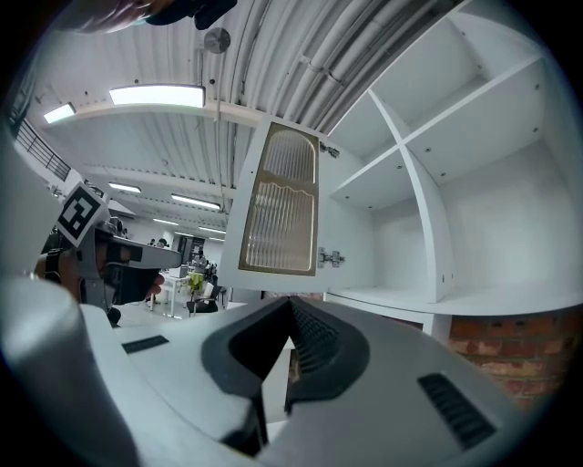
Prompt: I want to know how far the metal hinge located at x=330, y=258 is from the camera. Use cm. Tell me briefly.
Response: Maybe 40.7 centimeters.

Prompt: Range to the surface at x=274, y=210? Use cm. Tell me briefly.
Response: About 38.4 centimeters from the camera.

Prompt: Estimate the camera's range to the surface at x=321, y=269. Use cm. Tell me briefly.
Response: Looks like 38.9 centimeters.

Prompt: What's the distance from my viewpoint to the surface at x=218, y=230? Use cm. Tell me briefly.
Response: The camera is 400.0 centimeters from the surface at x=218, y=230.

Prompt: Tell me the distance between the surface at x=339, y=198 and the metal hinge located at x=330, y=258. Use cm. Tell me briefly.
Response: The distance is about 21.5 centimeters.

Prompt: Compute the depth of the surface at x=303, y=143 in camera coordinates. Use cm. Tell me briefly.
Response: Somewhere near 48.5 centimeters.

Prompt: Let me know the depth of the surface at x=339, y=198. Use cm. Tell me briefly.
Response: The camera is 46.7 centimeters from the surface at x=339, y=198.

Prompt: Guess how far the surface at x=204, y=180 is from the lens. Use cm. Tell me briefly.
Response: I'd estimate 256.1 centimeters.

